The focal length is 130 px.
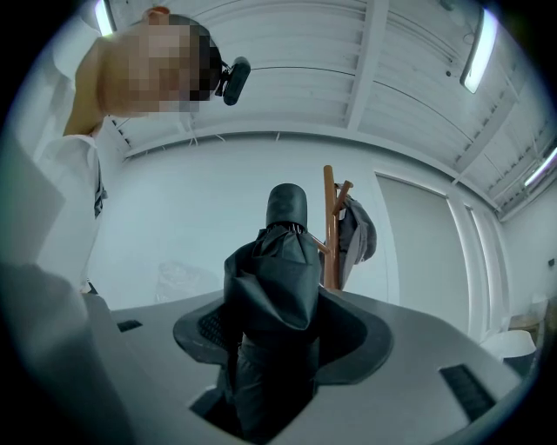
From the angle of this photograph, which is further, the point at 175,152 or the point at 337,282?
the point at 175,152

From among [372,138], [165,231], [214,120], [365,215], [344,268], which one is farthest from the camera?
[214,120]

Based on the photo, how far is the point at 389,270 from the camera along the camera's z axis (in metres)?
0.65

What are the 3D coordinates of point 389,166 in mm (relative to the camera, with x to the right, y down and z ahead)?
(1193, -606, 1126)

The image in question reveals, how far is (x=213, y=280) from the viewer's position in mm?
521

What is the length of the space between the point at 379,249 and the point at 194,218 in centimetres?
127.3

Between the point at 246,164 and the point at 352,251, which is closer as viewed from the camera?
the point at 352,251

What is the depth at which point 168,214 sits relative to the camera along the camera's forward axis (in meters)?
0.89

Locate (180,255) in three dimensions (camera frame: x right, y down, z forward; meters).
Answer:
(-0.654, 0.225, 0.730)

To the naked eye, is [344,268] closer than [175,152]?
Yes

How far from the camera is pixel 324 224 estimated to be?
0.81 m

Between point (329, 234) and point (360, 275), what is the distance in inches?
21.97

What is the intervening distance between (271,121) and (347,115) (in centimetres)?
75.8

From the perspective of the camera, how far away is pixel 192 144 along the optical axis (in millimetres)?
1386

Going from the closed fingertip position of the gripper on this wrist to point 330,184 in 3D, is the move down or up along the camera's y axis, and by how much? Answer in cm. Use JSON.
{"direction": "up", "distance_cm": 16.9}

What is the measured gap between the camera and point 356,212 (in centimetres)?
29.0

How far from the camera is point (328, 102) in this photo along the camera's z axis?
100.1cm

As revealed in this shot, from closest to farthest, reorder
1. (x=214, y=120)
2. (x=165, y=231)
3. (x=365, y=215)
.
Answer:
(x=365, y=215)
(x=165, y=231)
(x=214, y=120)

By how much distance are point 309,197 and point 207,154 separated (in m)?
1.19

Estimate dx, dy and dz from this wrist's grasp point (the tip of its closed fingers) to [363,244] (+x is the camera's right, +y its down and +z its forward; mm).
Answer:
(196, -1, 161)

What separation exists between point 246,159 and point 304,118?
734mm

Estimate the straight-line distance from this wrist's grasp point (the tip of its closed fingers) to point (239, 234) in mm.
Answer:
723

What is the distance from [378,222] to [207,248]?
1150 mm

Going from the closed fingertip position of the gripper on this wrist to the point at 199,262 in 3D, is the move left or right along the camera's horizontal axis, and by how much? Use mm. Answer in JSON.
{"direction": "left", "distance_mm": 480}

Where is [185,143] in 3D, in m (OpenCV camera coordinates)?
(-1.303, -1.081, 1.429)

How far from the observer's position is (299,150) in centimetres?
116.3

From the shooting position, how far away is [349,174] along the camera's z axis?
3.316 ft
